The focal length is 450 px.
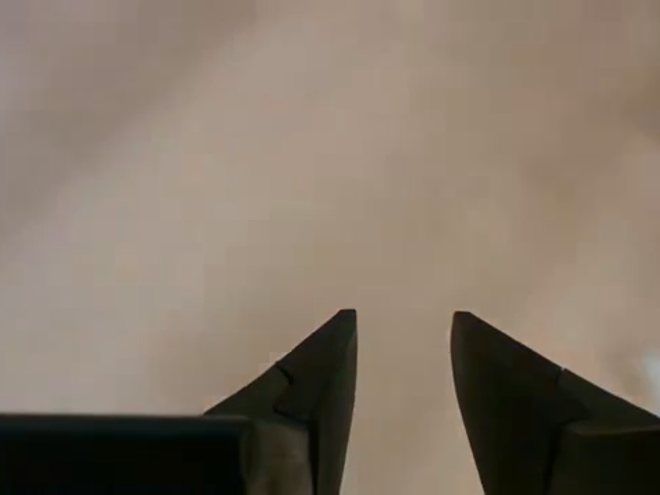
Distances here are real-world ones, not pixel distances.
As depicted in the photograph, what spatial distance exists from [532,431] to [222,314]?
0.157m

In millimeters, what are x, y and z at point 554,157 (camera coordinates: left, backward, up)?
(-125, -239, 50)

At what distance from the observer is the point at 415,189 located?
0.223 meters

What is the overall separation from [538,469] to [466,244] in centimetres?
17.0

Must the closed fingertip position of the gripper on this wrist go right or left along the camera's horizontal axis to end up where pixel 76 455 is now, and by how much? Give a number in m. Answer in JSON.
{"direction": "left", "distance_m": 0.038}

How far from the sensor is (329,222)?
0.213m

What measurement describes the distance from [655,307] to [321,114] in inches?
8.40

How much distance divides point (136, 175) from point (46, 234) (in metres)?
0.043

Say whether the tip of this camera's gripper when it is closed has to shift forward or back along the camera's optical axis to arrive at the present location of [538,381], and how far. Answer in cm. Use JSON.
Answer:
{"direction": "back", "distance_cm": 4.1}

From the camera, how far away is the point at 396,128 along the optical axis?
0.741 feet

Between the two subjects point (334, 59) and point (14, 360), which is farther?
point (334, 59)

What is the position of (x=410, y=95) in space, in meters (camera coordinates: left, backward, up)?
(-0.042, -0.230, 0.079)

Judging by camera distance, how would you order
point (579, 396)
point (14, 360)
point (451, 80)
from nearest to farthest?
point (579, 396) → point (14, 360) → point (451, 80)

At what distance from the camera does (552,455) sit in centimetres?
5.7

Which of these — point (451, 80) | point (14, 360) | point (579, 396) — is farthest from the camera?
point (451, 80)

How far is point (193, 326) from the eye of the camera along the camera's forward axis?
0.197 metres

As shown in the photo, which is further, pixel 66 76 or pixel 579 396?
pixel 66 76

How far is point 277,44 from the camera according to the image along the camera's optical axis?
22.2 centimetres

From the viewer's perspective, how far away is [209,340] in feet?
0.648

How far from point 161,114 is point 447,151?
14.0cm

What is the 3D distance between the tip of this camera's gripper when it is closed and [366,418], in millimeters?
112

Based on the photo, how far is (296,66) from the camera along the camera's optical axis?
222mm

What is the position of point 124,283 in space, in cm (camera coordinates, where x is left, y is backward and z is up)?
(8.7, -19.5, -1.6)

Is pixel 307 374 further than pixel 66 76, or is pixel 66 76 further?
pixel 66 76

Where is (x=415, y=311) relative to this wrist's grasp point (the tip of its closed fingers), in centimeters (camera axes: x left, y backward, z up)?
(-2.4, -10.6, -1.1)

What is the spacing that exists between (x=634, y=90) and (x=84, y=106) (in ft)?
0.979

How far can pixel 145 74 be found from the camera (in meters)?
0.209
